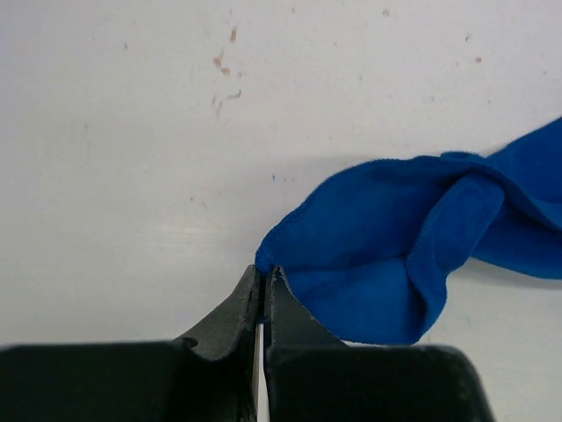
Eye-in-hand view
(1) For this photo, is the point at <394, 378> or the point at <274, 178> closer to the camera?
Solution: the point at <394, 378>
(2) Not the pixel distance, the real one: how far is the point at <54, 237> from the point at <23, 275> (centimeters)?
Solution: 4.0 centimetres
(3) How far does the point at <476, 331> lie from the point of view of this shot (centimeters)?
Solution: 30.1 centimetres
